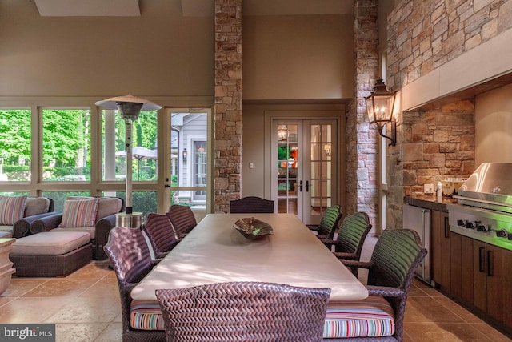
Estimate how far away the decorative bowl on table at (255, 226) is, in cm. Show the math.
Edge pixels: (234, 227), (272, 227)
Physical size: about 27.2 cm
Apparent size = 272 - 234 = 38 px
Focal length: about 320 px
Distance from the camera = focal length * physical size / apparent size = 320 * 27.2 / 38 = 229.1 cm
